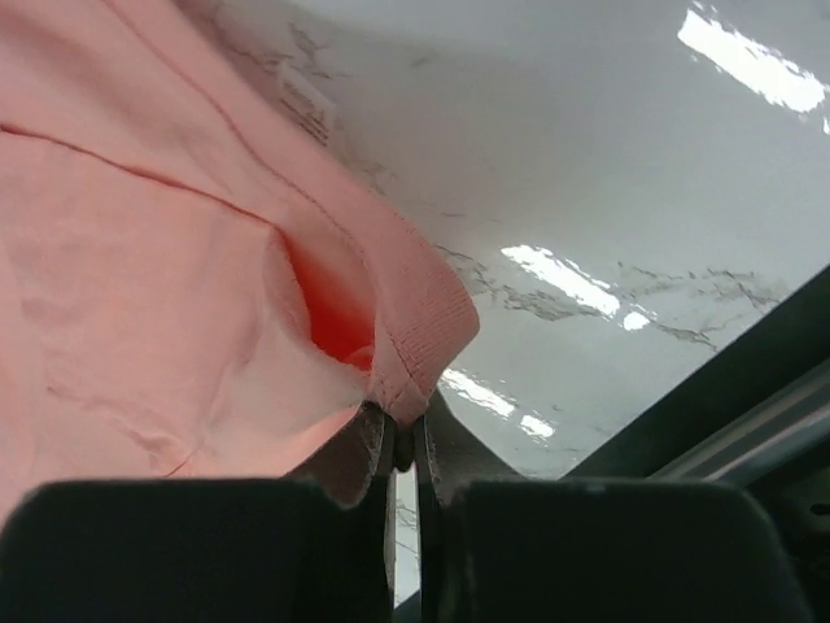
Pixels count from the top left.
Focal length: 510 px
Euclidean distance to the pink cloth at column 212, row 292 from fingertips: 12.5 centimeters
